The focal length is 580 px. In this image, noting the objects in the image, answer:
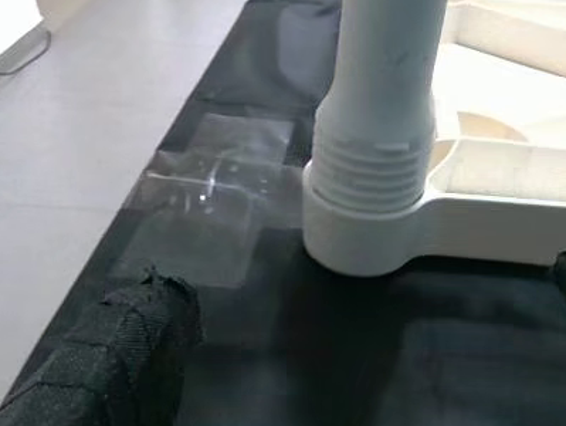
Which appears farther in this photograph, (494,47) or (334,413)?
(494,47)

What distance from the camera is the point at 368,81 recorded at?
0.205m

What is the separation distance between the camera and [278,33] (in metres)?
0.478

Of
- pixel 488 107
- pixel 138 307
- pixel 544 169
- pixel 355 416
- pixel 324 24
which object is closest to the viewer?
pixel 138 307

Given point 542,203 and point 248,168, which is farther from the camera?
point 248,168

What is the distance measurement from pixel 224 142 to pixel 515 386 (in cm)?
21.0

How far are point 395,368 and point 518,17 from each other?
0.351 meters

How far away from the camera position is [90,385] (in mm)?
67

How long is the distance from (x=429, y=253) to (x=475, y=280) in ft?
0.078

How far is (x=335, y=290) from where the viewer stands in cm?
24.3

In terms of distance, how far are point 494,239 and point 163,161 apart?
0.182m

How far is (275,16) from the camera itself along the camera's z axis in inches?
20.10

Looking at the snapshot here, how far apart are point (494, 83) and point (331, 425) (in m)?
0.302

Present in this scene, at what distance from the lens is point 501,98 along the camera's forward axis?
0.383 metres

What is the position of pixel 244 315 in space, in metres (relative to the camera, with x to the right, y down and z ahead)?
(-0.015, 0.042, 0.232)

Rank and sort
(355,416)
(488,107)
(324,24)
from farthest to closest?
(324,24), (488,107), (355,416)

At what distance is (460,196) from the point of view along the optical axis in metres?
0.235

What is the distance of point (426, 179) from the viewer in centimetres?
24.0

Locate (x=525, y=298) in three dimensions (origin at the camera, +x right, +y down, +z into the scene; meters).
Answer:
(0.104, 0.037, 0.236)

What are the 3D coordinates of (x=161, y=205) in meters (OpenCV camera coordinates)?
(-0.060, -0.003, 0.292)

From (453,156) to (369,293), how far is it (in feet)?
0.262

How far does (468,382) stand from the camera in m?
0.204

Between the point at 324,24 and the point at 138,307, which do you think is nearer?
the point at 138,307
